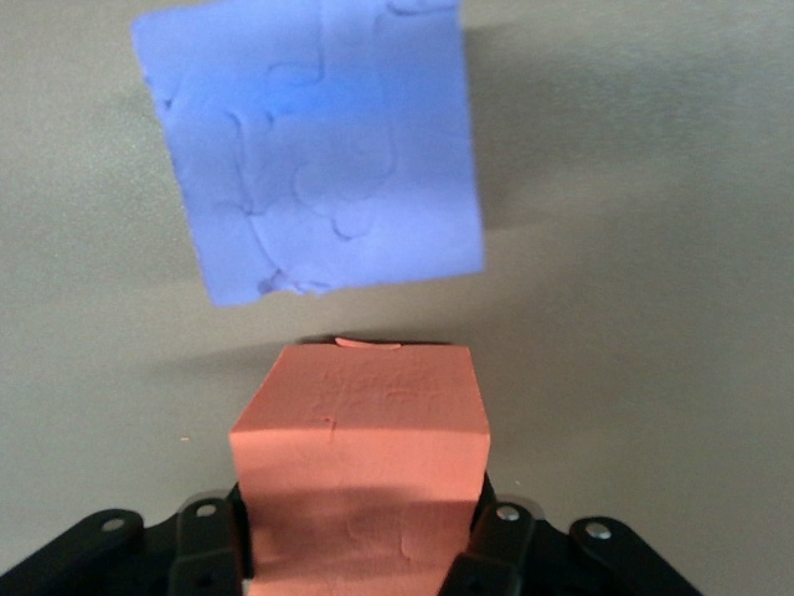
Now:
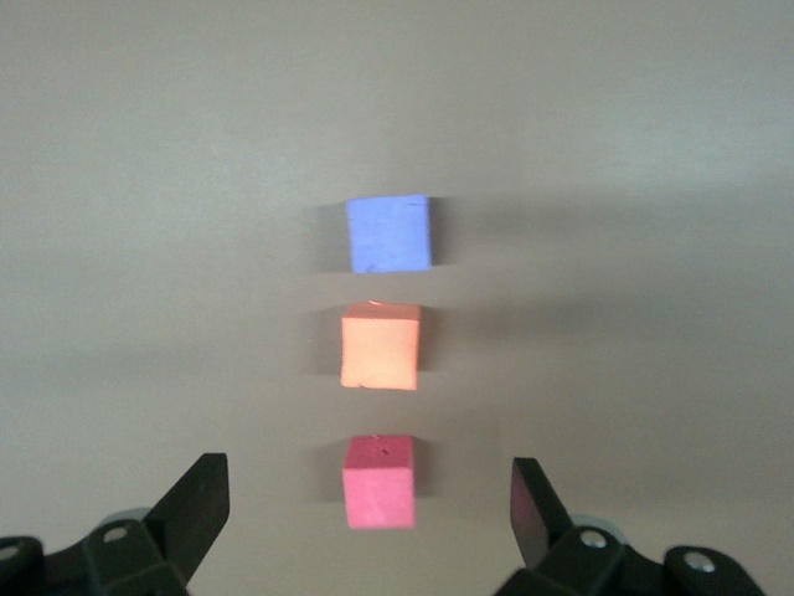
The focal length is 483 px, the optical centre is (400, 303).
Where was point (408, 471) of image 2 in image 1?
out of view
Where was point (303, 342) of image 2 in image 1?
[173, 443]
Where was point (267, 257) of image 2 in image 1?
[29, 252]
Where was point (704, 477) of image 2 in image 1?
out of view
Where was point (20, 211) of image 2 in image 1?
out of view
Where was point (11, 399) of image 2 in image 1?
out of view
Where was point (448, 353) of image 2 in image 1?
[522, 441]
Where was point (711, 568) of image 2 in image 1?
on the gripper
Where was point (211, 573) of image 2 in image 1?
out of view
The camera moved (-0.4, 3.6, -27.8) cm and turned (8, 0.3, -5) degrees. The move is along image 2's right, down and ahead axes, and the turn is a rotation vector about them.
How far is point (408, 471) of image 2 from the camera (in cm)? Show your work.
Match in image 1: out of view, so can't triangulate
Estimated depth ≈ 42.0 cm
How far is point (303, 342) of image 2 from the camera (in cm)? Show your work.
Match in image 1: (173, 443)
Lens distortion: small
Without the rotation = (173, 443) rotated by (-8, -0.3, 5) degrees = (144, 498)
Disparity in x = 144 - 303 = -159 px
Pixels from centre = 144 - 400 = -256 px
Depth = (focal length · move right - pixels from centre · move ahead) / disparity = (483 · (-0.4) - (-256) · (-27.8)) / (-159) = (-193.2 - 7116.8) / (-159) = -7310 / (-159) = 46.0 cm
